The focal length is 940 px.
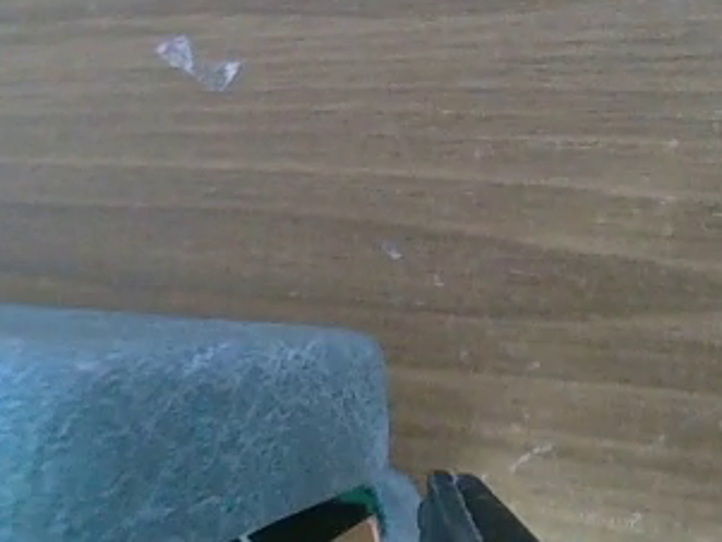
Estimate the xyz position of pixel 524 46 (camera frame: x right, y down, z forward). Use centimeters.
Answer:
(2.3, -3.2, 13.4)

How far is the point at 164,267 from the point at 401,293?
0.043m

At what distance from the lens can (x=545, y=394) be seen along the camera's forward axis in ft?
0.426

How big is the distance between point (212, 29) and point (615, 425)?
90mm

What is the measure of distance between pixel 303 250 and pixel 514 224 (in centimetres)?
3.4

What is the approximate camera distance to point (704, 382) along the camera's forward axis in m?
0.122

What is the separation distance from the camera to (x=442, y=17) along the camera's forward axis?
140mm

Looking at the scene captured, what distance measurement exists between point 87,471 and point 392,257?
7.8cm

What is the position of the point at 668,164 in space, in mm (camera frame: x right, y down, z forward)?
(40, -14, 125)

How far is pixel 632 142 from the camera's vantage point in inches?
5.02

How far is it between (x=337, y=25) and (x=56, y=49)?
2.31 inches

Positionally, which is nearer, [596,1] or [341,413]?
[341,413]

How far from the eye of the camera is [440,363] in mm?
136

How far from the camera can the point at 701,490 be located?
0.121 meters

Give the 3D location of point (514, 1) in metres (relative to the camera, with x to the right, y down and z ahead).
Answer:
(0.022, -0.039, 0.136)

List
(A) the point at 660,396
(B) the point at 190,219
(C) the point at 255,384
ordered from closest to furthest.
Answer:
(C) the point at 255,384, (A) the point at 660,396, (B) the point at 190,219

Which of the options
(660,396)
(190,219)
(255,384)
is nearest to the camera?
(255,384)

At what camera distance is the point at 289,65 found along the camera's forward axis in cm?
15.0

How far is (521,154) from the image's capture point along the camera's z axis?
0.134m

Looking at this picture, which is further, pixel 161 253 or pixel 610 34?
pixel 161 253

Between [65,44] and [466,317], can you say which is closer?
[466,317]

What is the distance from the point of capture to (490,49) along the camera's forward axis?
13.6 centimetres

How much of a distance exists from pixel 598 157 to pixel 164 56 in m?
0.077
